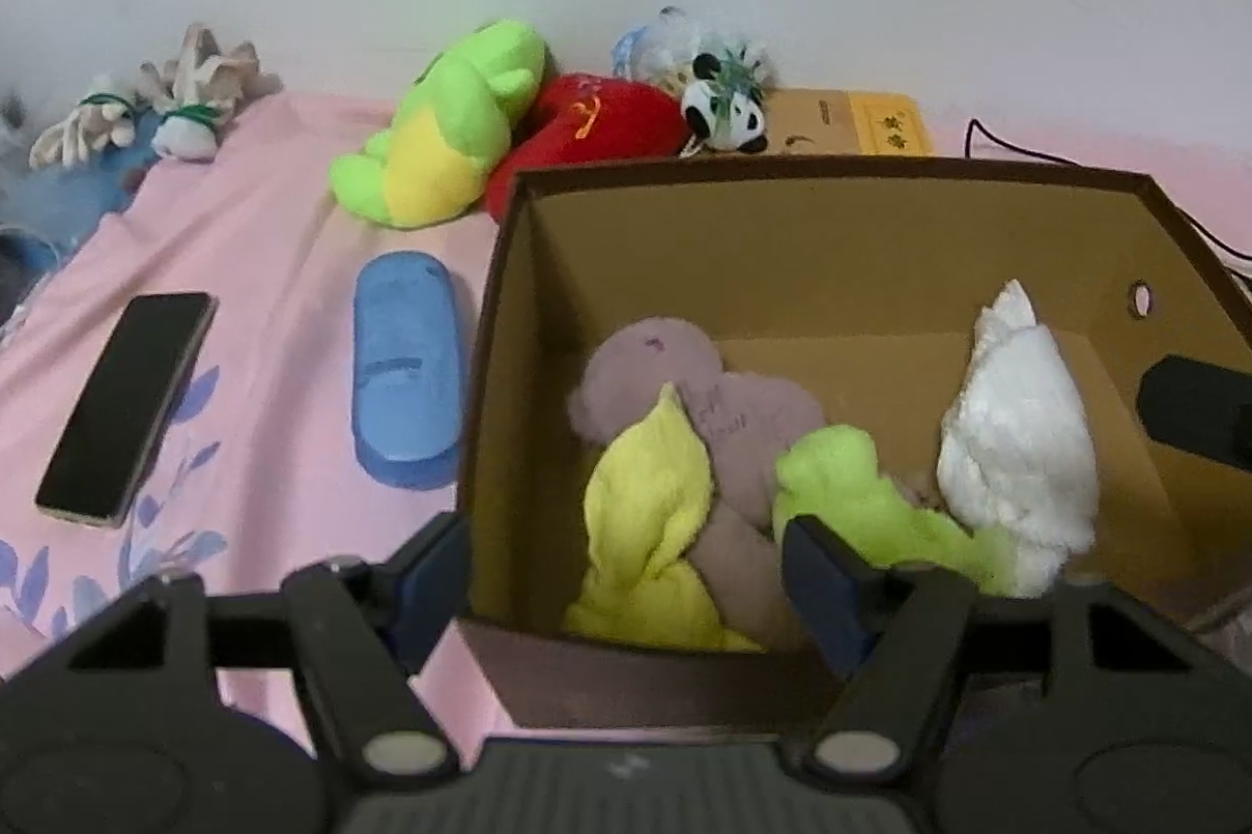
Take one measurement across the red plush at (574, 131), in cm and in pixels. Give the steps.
Actual size ≈ 12.0 cm
Edge pixels: (503, 157), (673, 95)
Apparent size = √((673 - 503)² + (157 - 95)²) = 181 px
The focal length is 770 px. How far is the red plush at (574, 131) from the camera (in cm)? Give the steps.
Depth = focal length · actual size / apparent size = 770 · 12.0 / 181 = 51.0 cm
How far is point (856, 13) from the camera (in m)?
0.530
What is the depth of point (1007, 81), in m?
0.549
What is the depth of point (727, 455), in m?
0.302
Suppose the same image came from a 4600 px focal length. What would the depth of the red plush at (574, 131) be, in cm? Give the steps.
Depth = focal length · actual size / apparent size = 4600 · 12.0 / 181 = 305.0 cm
